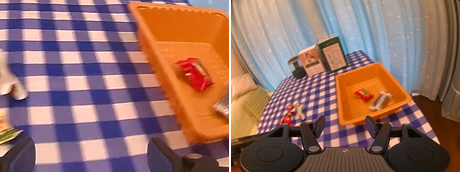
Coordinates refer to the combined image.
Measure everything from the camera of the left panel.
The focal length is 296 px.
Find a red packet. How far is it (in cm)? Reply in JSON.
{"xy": [193, 74], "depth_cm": 43.5}
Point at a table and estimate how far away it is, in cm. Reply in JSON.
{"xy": [85, 42], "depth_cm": 48.6}
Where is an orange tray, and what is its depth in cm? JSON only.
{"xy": [223, 22], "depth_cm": 52.6}
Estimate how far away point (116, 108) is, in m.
0.39
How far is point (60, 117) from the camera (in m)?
0.36
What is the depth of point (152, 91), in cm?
42.9
